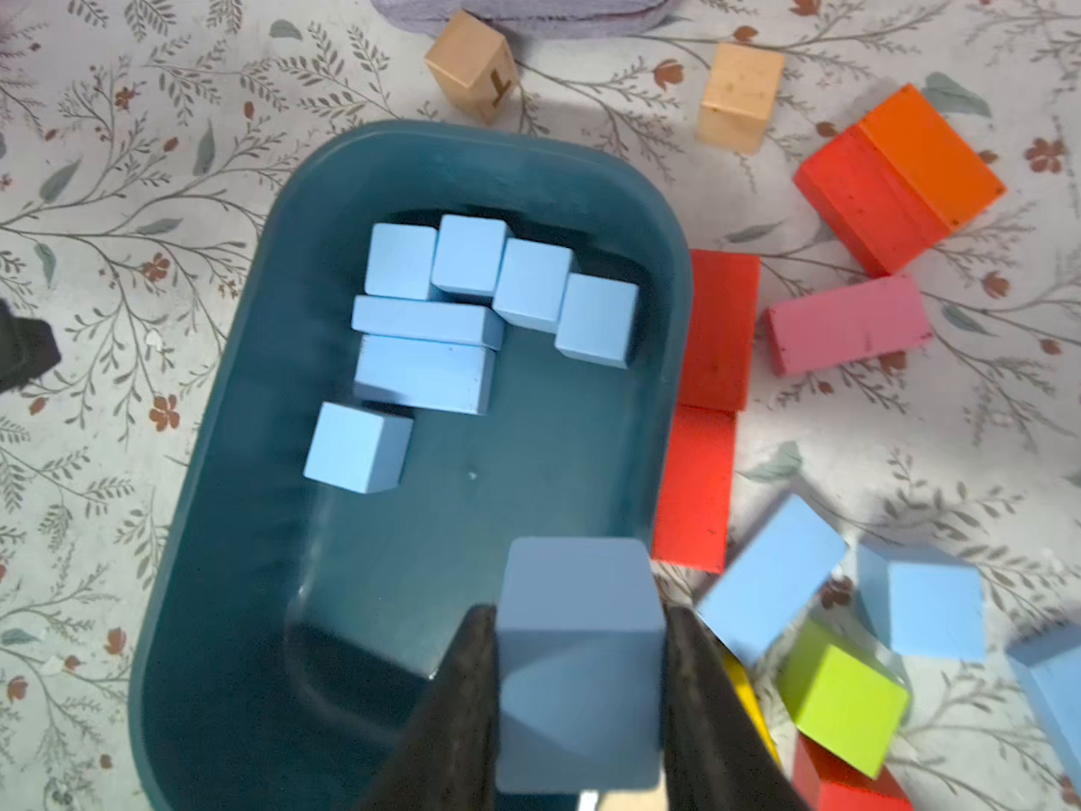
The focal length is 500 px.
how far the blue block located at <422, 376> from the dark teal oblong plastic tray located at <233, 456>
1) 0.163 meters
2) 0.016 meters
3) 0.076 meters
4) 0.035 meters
3)
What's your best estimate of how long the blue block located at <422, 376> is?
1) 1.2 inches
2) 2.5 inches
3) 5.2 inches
2)
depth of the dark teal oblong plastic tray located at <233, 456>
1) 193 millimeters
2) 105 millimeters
1)
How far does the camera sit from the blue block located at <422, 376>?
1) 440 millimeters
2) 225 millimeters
2)
